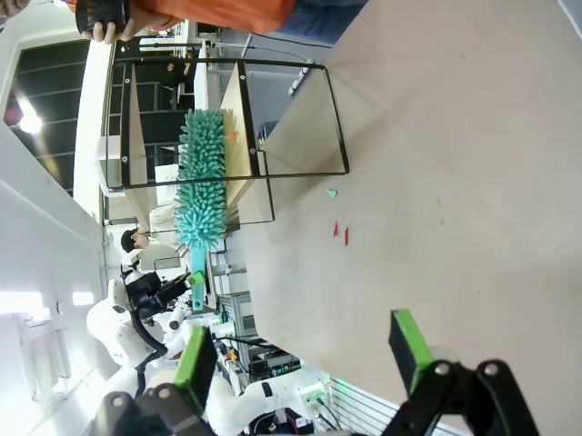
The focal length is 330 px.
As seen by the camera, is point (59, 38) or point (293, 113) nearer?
point (293, 113)

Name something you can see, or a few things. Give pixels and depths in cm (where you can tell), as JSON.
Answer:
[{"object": "table", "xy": [473, 181], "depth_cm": 29.3}, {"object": "shelf", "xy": [227, 118]}]

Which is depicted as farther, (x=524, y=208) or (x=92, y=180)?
(x=92, y=180)

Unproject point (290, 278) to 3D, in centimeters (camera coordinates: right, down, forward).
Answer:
(-0.1, 13.5, 80.5)

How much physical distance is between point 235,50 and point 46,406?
12.735ft

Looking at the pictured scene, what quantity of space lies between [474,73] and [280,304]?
764 mm

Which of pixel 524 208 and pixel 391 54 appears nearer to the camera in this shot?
pixel 524 208

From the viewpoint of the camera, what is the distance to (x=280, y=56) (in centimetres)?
231.2

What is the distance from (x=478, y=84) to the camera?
265 millimetres

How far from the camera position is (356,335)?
53.4 centimetres

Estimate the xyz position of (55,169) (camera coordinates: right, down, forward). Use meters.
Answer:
(-4.011, -0.934, 4.485)

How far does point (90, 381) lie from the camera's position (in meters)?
3.349

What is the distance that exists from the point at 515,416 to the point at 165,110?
587.2 cm

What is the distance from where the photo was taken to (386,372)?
0.458 m

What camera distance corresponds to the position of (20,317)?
80.38 inches

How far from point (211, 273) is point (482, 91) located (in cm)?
235.8

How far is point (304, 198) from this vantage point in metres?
0.681

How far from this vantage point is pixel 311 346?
72.2 centimetres
